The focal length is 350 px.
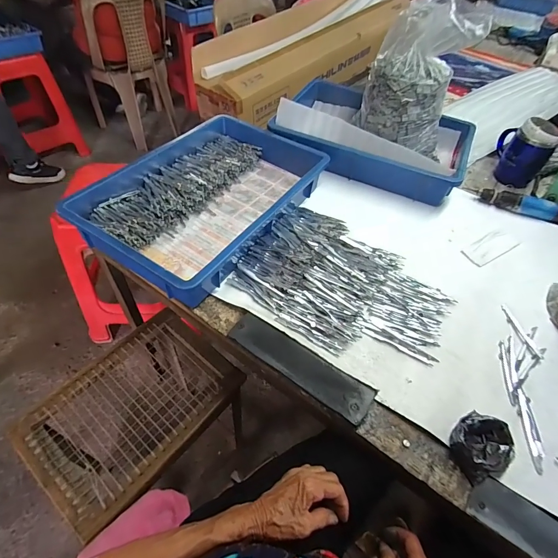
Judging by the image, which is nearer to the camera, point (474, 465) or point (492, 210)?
point (474, 465)

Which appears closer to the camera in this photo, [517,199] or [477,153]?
[517,199]

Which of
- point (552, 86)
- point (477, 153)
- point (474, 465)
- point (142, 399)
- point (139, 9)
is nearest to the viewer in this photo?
point (474, 465)

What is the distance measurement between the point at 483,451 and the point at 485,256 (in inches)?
15.18

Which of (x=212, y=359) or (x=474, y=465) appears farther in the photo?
(x=212, y=359)

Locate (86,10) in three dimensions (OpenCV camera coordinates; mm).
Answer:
(-884, -1237, 1594)

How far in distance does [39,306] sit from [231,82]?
3.621 ft

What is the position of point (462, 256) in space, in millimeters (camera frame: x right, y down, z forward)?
(356, -43, 671)

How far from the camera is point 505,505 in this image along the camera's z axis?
1.292ft

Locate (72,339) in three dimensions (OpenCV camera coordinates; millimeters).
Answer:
(-743, 216, 1245)

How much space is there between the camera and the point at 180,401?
0.63 m

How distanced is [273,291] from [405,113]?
52.3cm

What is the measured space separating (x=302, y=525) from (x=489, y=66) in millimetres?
1926

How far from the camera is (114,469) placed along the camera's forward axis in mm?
560

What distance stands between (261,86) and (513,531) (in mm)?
1359

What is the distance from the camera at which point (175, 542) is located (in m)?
0.35

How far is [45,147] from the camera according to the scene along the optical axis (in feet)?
6.43

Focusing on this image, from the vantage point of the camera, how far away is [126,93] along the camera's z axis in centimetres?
194.1

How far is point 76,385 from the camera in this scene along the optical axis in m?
0.64

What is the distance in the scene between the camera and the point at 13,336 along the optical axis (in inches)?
48.89

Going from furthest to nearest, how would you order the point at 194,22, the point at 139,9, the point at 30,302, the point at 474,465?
the point at 194,22 → the point at 139,9 → the point at 30,302 → the point at 474,465

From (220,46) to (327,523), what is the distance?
1.52 meters

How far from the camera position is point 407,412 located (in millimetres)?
454
